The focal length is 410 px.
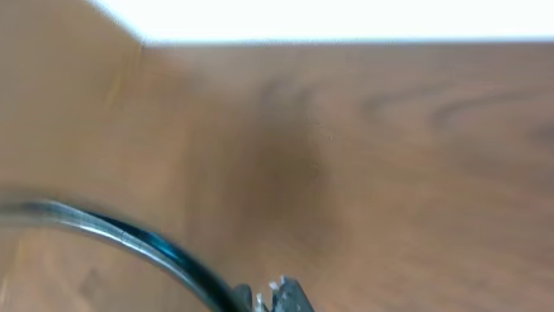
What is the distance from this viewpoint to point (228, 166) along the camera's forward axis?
0.622 m

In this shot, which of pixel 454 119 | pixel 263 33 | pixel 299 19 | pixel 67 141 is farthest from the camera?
pixel 67 141

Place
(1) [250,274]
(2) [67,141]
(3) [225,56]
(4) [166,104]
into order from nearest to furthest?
(1) [250,274] < (3) [225,56] < (4) [166,104] < (2) [67,141]

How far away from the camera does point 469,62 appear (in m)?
0.460

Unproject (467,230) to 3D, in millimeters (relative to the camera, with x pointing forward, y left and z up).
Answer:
(383, -174, -68)

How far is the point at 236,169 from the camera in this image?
23.91 inches

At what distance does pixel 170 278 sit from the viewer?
1.930ft

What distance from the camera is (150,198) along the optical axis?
708 mm

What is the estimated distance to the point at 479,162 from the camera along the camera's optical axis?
40.4cm

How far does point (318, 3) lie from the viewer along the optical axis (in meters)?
0.567

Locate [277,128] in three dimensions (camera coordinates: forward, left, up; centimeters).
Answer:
(59.4, 0.1, 3.9)

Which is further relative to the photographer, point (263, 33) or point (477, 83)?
point (263, 33)

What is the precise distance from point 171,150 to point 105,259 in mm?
226

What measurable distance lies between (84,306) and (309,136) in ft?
1.616

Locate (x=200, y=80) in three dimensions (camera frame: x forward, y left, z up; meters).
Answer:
(0.779, 0.145, 0.142)

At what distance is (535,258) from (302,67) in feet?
1.291

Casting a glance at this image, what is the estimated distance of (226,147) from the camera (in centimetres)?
64.4

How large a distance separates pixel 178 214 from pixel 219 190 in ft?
0.292

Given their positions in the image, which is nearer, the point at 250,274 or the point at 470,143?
the point at 470,143

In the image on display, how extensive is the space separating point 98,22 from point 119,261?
22.52 inches

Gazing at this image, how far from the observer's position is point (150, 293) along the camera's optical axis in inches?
23.58

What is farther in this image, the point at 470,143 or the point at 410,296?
the point at 470,143

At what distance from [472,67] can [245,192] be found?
0.317 meters
